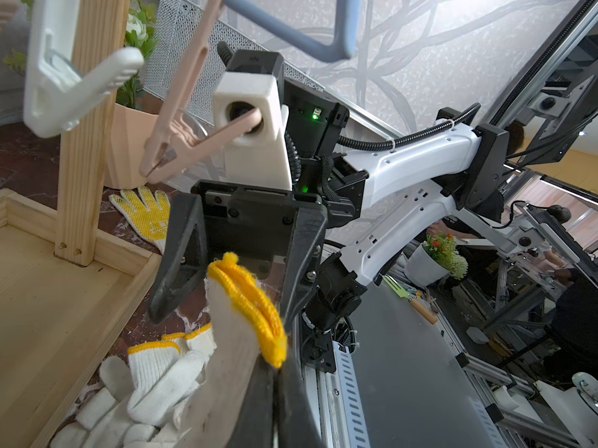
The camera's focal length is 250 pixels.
camera to point 434,359 distance pls
Report lengths in cm. Just the number.
Answer: 67.0
Depth to point 94,348, please. Report lengths in cm. Just the number.
Answer: 25.0
Please report the distance between the lens and point 13,406. Report lengths in cm. Just the number.
Answer: 21.8
Which is farther out, point 123,317 or point 513,58?
Answer: point 513,58
